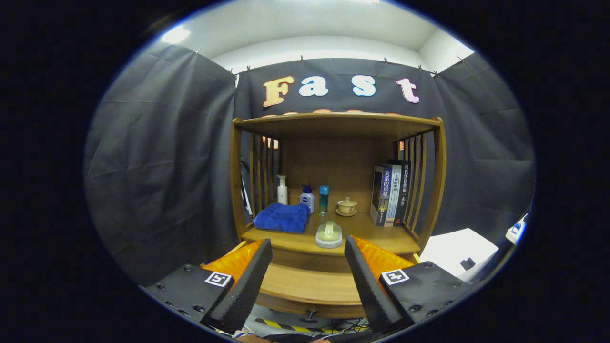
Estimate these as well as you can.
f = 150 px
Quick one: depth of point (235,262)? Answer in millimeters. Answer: Looks like 88 millimeters.
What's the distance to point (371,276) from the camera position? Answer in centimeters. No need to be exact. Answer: About 7 centimeters.
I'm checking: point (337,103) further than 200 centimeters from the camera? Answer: No.
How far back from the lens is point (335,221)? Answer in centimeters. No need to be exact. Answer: Somewhere near 59 centimeters.
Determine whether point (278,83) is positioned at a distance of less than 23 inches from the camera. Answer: No.
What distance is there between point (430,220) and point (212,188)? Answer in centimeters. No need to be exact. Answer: Around 126 centimeters, point to point.
